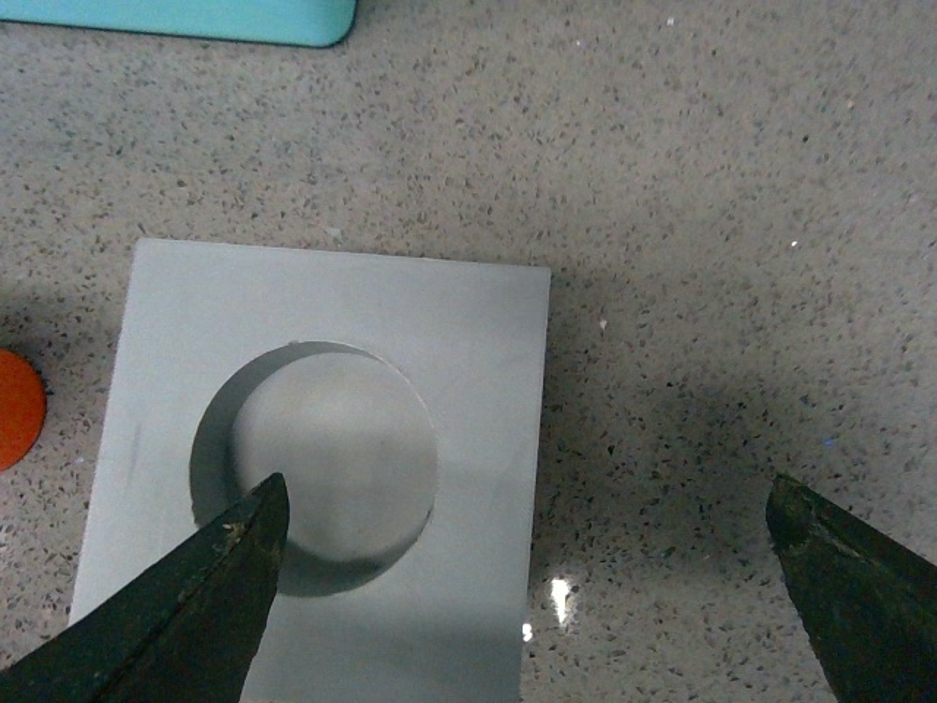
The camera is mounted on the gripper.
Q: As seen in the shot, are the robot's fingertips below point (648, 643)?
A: no
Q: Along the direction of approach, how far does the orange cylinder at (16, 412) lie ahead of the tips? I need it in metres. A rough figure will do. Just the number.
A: 0.08
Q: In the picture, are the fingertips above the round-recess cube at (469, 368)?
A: no
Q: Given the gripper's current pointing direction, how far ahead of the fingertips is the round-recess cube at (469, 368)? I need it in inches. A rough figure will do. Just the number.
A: 1
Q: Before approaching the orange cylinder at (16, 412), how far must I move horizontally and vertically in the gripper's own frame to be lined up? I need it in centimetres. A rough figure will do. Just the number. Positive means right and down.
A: -16, 4
